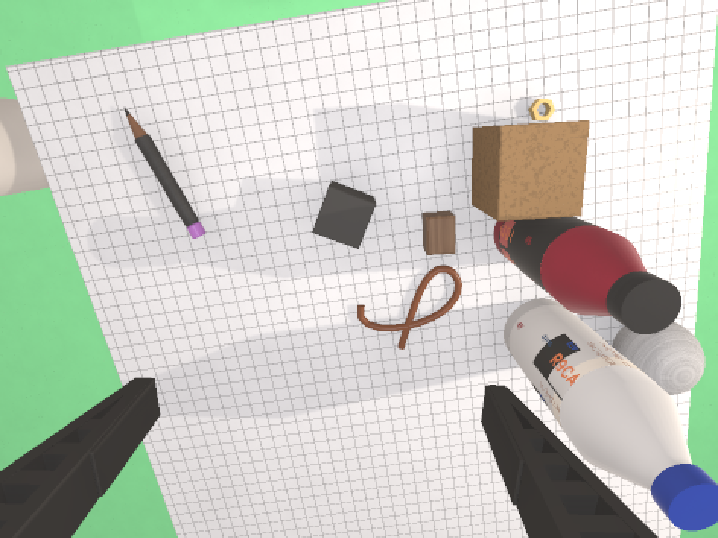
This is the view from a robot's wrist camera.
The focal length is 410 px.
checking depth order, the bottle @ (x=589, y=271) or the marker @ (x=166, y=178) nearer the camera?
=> the bottle
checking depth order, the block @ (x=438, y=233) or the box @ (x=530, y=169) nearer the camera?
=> the box
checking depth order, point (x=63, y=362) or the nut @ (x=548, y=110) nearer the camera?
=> the nut @ (x=548, y=110)
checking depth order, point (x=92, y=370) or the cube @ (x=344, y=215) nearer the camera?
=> the cube @ (x=344, y=215)
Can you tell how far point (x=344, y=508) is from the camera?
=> roughly 457 mm
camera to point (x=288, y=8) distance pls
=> roughly 1084 mm
